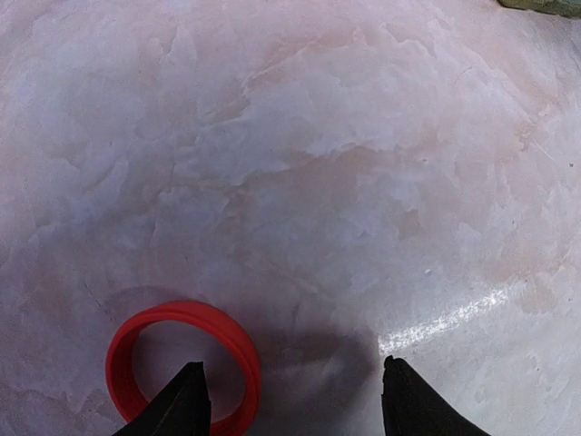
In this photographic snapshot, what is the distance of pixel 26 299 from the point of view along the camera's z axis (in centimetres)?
10.1

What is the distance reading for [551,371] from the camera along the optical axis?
0.10 meters

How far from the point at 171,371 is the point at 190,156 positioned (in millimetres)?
77

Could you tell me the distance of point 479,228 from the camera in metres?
0.11

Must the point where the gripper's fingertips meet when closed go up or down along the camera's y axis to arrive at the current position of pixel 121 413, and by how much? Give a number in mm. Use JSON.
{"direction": "down", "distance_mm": 20}

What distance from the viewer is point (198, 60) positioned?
0.364 feet

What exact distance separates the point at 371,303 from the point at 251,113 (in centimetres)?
7.9

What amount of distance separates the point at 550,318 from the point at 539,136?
8.3cm

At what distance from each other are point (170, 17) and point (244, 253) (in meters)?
0.10

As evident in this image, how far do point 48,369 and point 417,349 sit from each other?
15.1cm

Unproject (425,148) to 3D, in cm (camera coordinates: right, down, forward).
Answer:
(5.0, -2.6, 11.1)

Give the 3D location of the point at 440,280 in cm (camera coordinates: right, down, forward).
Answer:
(5.4, 2.2, 10.7)

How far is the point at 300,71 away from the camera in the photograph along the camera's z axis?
0.11 m

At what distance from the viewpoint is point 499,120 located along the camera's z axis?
0.372ft

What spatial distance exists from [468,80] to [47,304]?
0.655 ft

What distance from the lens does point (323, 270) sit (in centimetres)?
10.6

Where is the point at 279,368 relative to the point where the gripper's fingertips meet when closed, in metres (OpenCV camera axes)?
(-0.006, 0.001, 0.008)

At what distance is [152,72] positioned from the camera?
0.361 ft

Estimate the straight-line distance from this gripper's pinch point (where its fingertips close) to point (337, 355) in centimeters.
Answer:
1.8

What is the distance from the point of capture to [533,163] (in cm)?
11.2

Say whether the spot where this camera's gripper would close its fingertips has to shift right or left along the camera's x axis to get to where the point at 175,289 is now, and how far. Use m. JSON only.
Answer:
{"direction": "left", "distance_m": 0.041}

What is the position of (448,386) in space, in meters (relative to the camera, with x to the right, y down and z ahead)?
(0.061, 0.066, 0.104)
